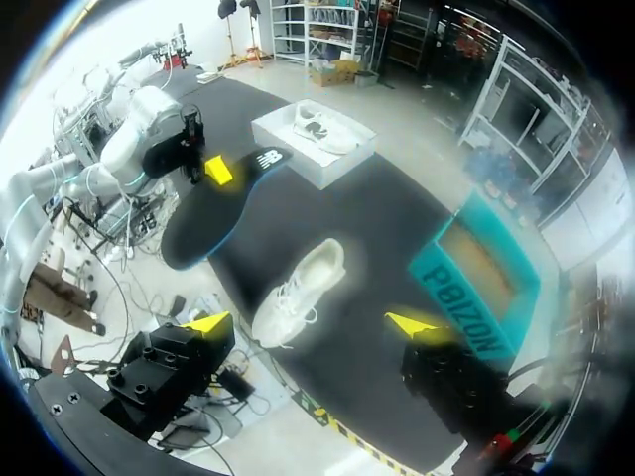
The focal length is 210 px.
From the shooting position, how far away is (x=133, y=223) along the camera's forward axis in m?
1.428

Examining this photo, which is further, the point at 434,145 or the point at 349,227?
the point at 434,145

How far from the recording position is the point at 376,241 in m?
0.568

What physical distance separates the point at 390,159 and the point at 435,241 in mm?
1739

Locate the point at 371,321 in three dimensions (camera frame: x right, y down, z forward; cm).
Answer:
(14.8, 19.9, 47.1)

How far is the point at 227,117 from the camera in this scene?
2.867 ft

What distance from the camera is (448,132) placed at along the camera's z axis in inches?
86.22

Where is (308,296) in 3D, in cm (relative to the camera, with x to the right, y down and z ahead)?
(-0.6, 11.2, 41.4)

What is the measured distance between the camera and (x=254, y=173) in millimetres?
277

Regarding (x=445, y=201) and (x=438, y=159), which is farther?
(x=438, y=159)

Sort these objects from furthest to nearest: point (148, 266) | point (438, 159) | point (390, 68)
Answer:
point (390, 68) > point (438, 159) > point (148, 266)

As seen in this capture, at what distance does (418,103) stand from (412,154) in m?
1.578

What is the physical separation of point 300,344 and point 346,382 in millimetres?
147

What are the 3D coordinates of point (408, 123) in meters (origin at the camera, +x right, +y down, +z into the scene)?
(1.257, -1.511, 2.192)

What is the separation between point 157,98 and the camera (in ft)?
0.857

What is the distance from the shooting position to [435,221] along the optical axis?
23.65 inches

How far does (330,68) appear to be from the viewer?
234.3 cm

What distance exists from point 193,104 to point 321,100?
1.938 metres

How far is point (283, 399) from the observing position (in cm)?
90.0

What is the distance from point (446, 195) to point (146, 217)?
2796 mm

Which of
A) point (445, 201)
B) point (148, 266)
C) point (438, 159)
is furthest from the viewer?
point (438, 159)

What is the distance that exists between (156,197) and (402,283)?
199.5 centimetres

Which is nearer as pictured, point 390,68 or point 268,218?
point 268,218
